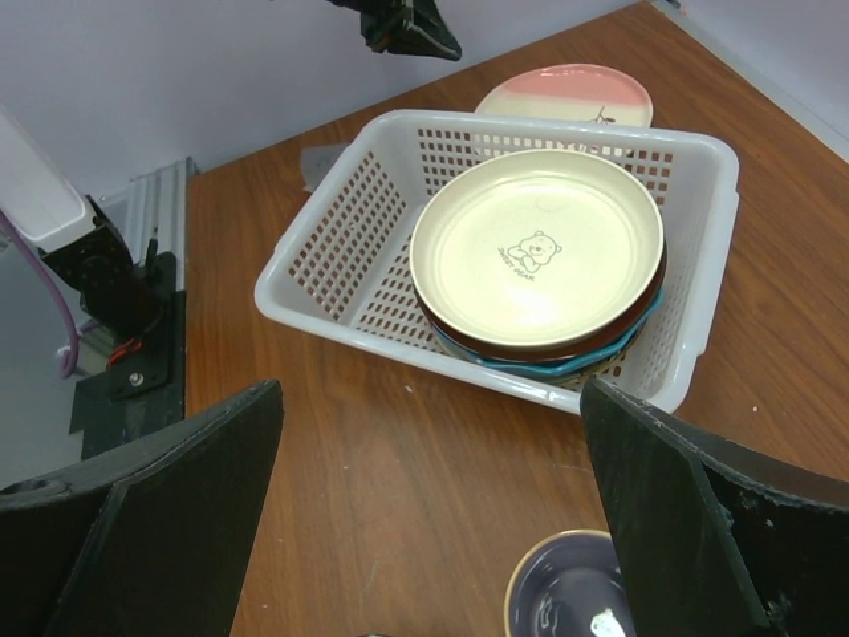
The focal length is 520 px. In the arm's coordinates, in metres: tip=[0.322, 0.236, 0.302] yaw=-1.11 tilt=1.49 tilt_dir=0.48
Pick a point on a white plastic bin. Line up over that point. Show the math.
White plastic bin: at (334, 282)
Going straight down, the gripper lands at: (520, 572)
Gap right in the picture ≈ -0.152 m
Gap up in the picture ≈ 0.259 m
Picture right, in the arm's axes = (cos(yaw), sin(yaw)) = (cos(-1.11), sin(-1.11)) = (0.445, -0.896)
Picture up, in the arm's axes = (-sin(yaw), cos(yaw)) = (0.896, 0.445)
Move = gap right × picture right + gap up × picture up = -0.152 × (0.445, -0.896) + 0.259 × (0.896, 0.445) = (0.164, 0.251) m
Target = tip + move = (0.322, 0.236) + (0.164, 0.251) = (0.486, 0.487) m
Length of the move = √(0.164² + 0.251²) = 0.300 m
Already lined up (within 0.02 m)? 0.300 ≥ 0.02, so no
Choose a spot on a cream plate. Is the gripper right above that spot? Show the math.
Cream plate: at (537, 246)
Going straight down, the gripper lands at: (520, 572)
Gap right in the picture ≈ 0.043 m
Gap up in the picture ≈ 0.233 m
Picture right, in the arm's axes = (cos(yaw), sin(yaw)) = (cos(-1.11), sin(-1.11)) = (0.445, -0.896)
Picture up, in the arm's axes = (-sin(yaw), cos(yaw)) = (0.896, 0.445)
Move = gap right × picture right + gap up × picture up = 0.043 × (0.445, -0.896) + 0.233 × (0.896, 0.445) = (0.228, 0.065) m
Target = tip + move = (0.322, 0.236) + (0.228, 0.065) = (0.550, 0.301) m
Length of the move = √(0.228² + 0.065²) = 0.237 m
Lined up (within 0.02 m)? 0.237 ≥ 0.02, so no
